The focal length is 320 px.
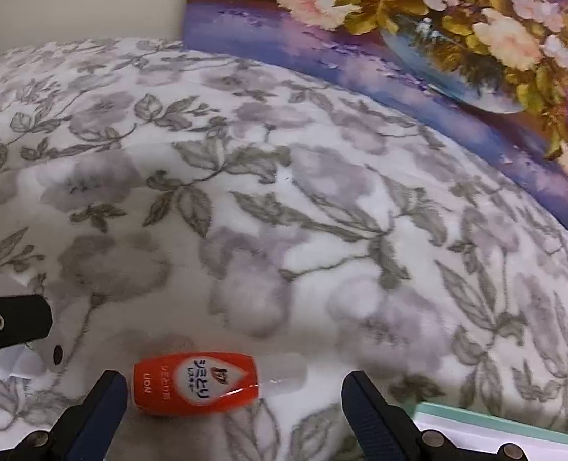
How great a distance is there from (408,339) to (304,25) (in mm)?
315

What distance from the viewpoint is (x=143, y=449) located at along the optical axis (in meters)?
0.102

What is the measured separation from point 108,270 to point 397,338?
16.2 cm

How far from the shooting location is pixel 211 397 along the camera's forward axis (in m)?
0.108

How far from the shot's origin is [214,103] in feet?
0.860

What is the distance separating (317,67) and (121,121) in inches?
8.37

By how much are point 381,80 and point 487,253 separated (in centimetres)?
20.3

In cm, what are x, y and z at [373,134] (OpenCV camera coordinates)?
(8.2, -8.9, 27.1)

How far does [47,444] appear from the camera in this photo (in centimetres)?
4.8

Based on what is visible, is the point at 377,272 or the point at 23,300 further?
the point at 377,272

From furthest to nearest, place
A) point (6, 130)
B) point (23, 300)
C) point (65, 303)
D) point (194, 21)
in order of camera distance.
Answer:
point (194, 21), point (6, 130), point (65, 303), point (23, 300)

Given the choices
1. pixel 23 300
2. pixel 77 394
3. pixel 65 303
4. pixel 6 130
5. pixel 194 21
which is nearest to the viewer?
pixel 23 300

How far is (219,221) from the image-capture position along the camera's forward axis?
7.11 inches

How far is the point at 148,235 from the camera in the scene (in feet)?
0.554

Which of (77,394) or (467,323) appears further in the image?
(467,323)

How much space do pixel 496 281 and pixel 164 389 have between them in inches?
9.21

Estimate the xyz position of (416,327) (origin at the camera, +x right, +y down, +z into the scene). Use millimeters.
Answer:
(77, 51, 161)

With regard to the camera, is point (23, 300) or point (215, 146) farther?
point (215, 146)

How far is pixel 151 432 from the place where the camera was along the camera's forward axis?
0.108m

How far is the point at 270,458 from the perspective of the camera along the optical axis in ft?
0.365

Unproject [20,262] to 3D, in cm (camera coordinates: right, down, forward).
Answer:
(-15.9, 1.2, 14.3)

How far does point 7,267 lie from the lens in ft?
0.454

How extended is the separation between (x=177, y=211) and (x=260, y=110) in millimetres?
132
